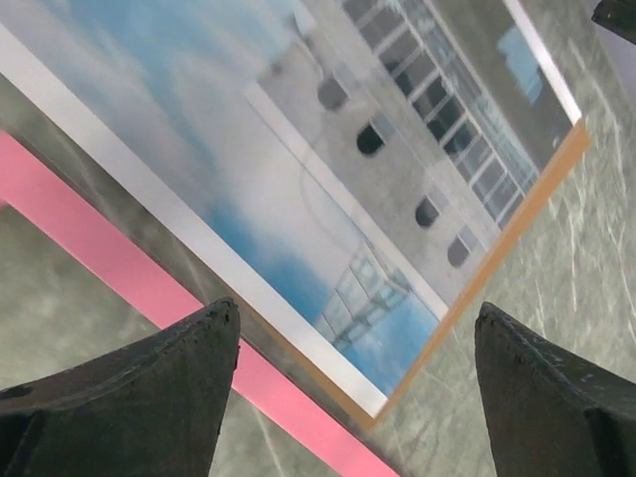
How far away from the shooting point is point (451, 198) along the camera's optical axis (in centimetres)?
32.0

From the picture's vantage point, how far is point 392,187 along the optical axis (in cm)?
29.9

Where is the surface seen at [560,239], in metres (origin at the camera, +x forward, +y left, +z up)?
(0.377, -0.200, 0.000)

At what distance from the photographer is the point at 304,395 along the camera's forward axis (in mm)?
254

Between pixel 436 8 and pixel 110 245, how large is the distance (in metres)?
0.251

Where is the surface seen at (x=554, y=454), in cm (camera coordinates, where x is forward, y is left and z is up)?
(7.7, -4.0, -3.7)

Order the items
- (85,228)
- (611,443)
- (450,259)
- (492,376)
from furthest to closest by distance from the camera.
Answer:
1. (450,259)
2. (85,228)
3. (492,376)
4. (611,443)

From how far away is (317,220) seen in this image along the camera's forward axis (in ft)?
0.905

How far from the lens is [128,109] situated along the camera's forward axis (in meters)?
0.236

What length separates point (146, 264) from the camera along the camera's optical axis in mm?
221

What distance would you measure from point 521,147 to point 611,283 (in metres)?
0.168

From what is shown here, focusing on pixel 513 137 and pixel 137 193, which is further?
pixel 513 137

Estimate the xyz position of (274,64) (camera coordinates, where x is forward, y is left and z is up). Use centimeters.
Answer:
(26.7, 2.2, 9.4)

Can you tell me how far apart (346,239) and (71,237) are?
0.139 m

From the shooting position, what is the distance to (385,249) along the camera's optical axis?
296mm

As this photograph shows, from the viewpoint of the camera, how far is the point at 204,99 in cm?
25.1

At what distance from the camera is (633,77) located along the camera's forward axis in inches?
17.84

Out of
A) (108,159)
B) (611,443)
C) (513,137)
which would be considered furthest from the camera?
(513,137)

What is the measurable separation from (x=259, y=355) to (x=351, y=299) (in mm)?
67

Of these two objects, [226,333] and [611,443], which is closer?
[611,443]

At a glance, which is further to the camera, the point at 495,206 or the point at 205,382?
the point at 495,206

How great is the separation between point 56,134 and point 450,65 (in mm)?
237

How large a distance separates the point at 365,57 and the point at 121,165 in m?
0.152
